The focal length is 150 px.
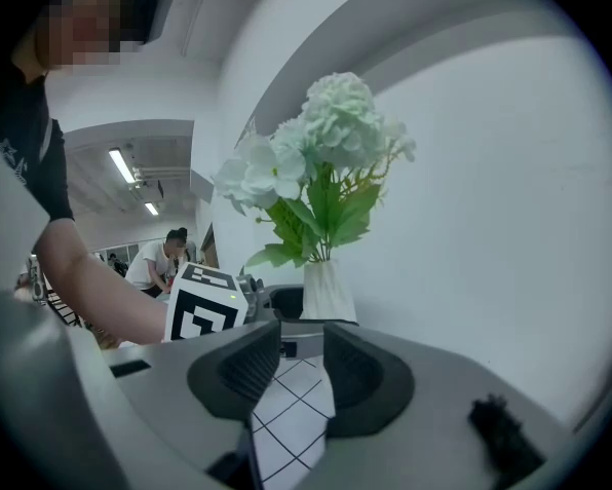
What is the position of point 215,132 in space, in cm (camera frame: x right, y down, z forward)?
(-68.9, -86.1, 91.4)

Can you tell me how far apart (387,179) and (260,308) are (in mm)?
355

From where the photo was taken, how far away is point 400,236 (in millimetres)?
309

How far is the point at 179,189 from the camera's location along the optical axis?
348.9 centimetres

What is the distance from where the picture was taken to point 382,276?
1.167ft

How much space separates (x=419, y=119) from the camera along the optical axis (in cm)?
22.3

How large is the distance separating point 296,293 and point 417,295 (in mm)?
274

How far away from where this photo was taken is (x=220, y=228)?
37.69 inches

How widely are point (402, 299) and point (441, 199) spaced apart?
0.233 metres

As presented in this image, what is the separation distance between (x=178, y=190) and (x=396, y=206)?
5236 millimetres

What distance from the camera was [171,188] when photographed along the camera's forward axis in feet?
10.884

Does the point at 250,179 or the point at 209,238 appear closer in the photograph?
the point at 250,179

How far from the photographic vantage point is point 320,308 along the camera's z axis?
17.2cm

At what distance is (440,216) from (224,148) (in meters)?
1.021

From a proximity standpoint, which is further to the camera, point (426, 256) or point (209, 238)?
point (209, 238)

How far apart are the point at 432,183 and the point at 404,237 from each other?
0.416 feet

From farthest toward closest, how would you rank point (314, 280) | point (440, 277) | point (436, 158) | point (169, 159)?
1. point (169, 159)
2. point (440, 277)
3. point (436, 158)
4. point (314, 280)

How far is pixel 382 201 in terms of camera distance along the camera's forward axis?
32.4 centimetres

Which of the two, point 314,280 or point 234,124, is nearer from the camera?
point 314,280

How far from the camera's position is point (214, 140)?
2.983ft

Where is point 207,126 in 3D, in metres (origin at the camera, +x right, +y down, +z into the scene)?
(-0.746, -0.903, 0.883)

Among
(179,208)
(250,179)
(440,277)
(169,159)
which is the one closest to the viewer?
(250,179)

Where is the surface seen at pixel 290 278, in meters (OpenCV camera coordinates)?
(-0.069, 0.147, 0.658)
